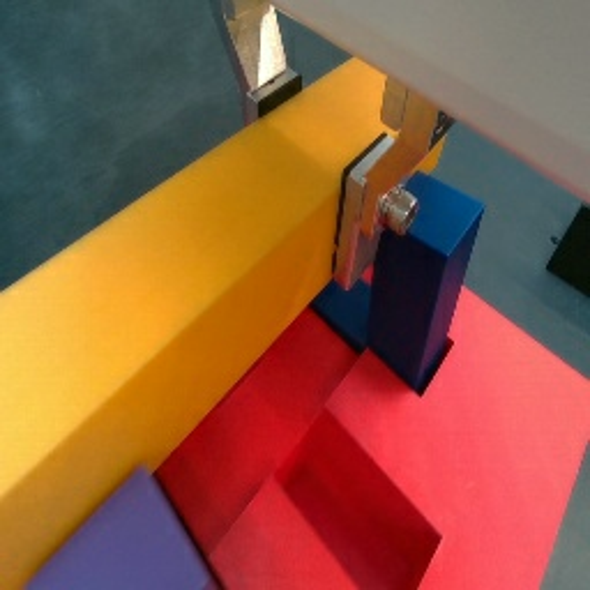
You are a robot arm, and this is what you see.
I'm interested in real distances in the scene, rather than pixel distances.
Going straight from pixel x=97, y=74 to pixel x=554, y=395 covers 0.35 m.
Measured point to point, pixel x=125, y=397 and pixel x=125, y=155 are 0.27 m apart.
Pixel x=125, y=397 lies at roughly 0.08 m from the camera.
